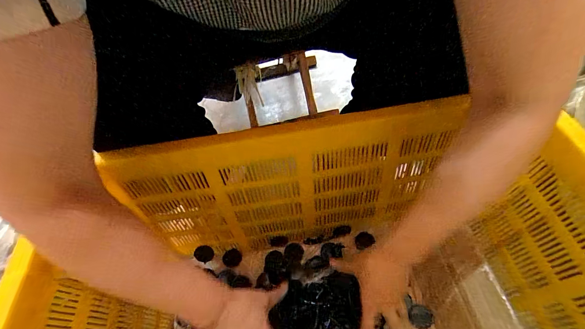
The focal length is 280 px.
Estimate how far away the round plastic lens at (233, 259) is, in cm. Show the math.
Opposite edges: (221, 258), (242, 258)
Actual size ≈ 3.8 cm
Size in pixels = 242 - 221 = 21 px
Distance from the camera = focal length * actual size / size in pixels = 280 * 3.8 / 21 = 50.7 cm
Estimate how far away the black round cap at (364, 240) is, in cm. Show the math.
Opposite edges: (354, 240), (375, 240)
Actual size ≈ 4.0 cm
Size in pixels = 375 - 354 = 21 px
Distance from the camera = focal length * actual size / size in pixels = 280 * 4.0 / 21 = 53.3 cm
